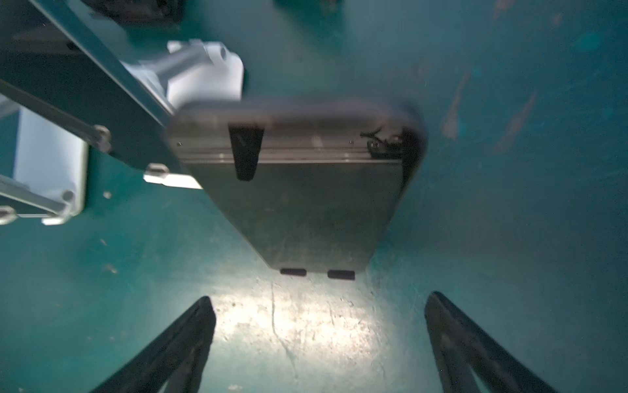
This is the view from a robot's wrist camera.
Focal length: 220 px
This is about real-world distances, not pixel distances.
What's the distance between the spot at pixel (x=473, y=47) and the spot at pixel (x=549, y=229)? approximately 0.146 meters
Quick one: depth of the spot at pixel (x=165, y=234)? approximately 0.193 meters
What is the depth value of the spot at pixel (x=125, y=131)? approximately 0.126 meters
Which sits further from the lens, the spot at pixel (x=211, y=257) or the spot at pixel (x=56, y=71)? the spot at pixel (x=211, y=257)
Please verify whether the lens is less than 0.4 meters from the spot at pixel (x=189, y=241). yep
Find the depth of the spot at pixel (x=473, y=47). approximately 0.182 meters
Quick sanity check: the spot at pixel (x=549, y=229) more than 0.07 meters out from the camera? yep
